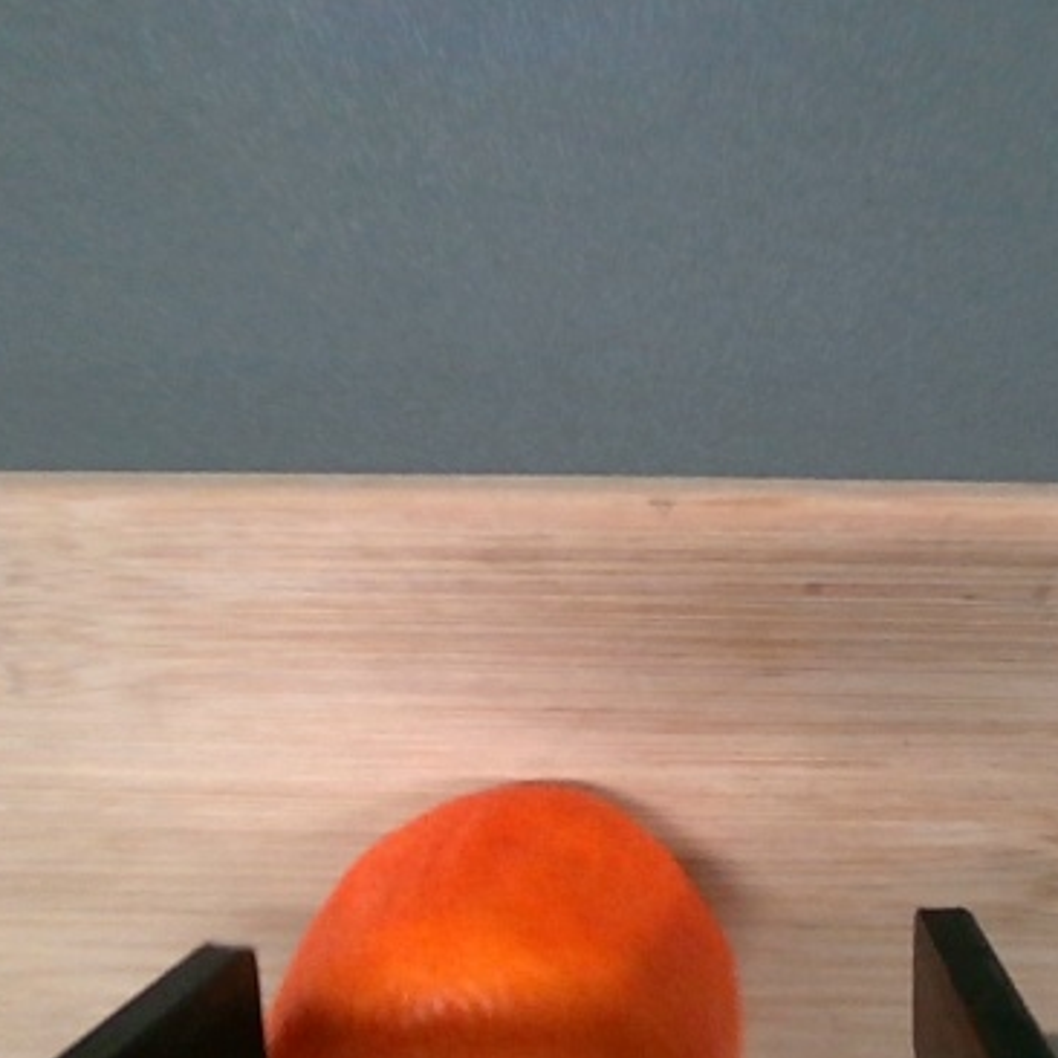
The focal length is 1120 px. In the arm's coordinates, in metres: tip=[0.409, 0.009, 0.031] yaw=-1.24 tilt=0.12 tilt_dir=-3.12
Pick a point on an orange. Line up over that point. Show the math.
Orange: at (510, 1018)
Where the gripper would land: (591, 984)
Offset right in the picture ≈ -0.008 m
Offset up in the picture ≈ 0.011 m (measured parallel to the ground, though from here the point appears below the landing spot)
Picture right, in the arm's axes = (cos(yaw), sin(yaw)) = (cos(-1.24), sin(-1.24)) = (0.325, -0.946)
Picture up, in the arm's axes = (-sin(yaw), cos(yaw)) = (0.946, 0.325)
Move = offset right * picture right + offset up * picture up = -0.008 * (0.325, -0.946) + 0.011 * (0.946, 0.325) = (0.008, 0.011) m
Target = tip + move = (0.409, 0.009) + (0.008, 0.011) = (0.417, 0.020) m
Length of the move = sqrt(0.008^2 + 0.011^2) = 0.014 m
Already lined up (within 0.02 m)? 0.014 < 0.02, so yes
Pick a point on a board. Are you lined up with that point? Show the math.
Board: at (70, 729)
Where the gripper would land: (591, 984)
Offset right in the picture ≈ -0.087 m
Offset up in the picture ≈ 0.032 m
Picture right, in the arm's axes = (cos(yaw), sin(yaw)) = (cos(-1.24), sin(-1.24)) = (0.325, -0.946)
Picture up, in the arm's axes = (-sin(yaw), cos(yaw)) = (0.946, 0.325)
Move = offset right * picture right + offset up * picture up = -0.087 * (0.325, -0.946) + 0.032 * (0.946, 0.325) = (0.002, 0.093) m
Target = tip + move = (0.409, 0.009) + (0.002, 0.093) = (0.411, 0.102) m
Length of the move = sqrt(0.002^2 + 0.093^2) = 0.093 m
Lined up (within 0.02 m)? 0.093 >= 0.02, so no
